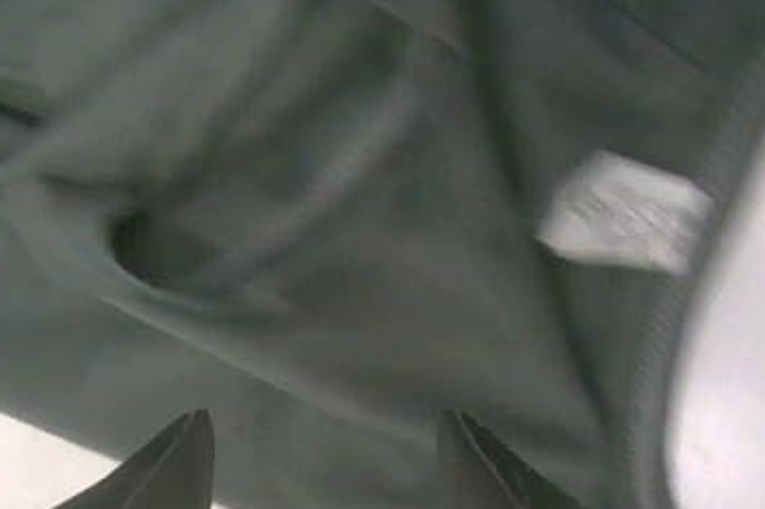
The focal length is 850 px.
Which way should the grey cloth at pixel (x=122, y=124) be pushed to move it toward the middle of the photo, left or right?
[a] left
[b] right
[b]

Should the camera pan right to bring the grey cloth at pixel (x=122, y=124) to the centre of the shot?
[a] yes
[b] no
[b]

